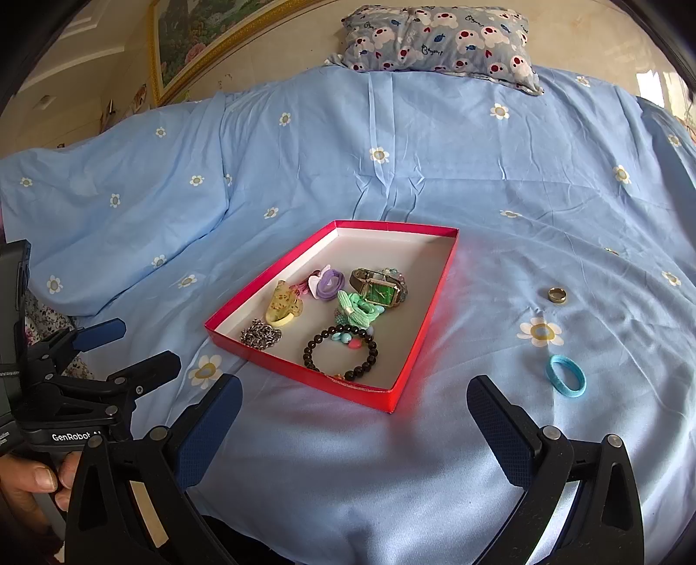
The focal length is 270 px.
Q1. Between the spot at pixel x=290, y=469 and the spot at pixel x=422, y=478, how far is it in cm? Reply in plain English.
A1. They're about 8.1 cm apart.

Q2. Estimate the depth separation of the spot at pixel x=251, y=97 relative to the spot at pixel x=276, y=385. (Unit: cm) Reply in plain English.
A2. It's 51.4 cm farther away.

Q3. Is the spot at pixel x=242, y=467 nearer than 20 cm to the camera or not? (yes/no)
A3. yes

Q4. What's the straight distance from the spot at pixel x=158, y=298 over to the spot at pixel x=251, y=97 in cm? Reply in plain English.
A4. About 79.4 cm, straight-line.

Q5. What is the distance between the camera and the spot at pixel x=475, y=259 in cm? Reply in plain English.
A5. Somewhere near 33.3 cm.

Q6. How far from the camera would you say the spot at pixel x=422, y=478 is in cm? Reply in plain English.
A6. 12.0 cm, roughly.

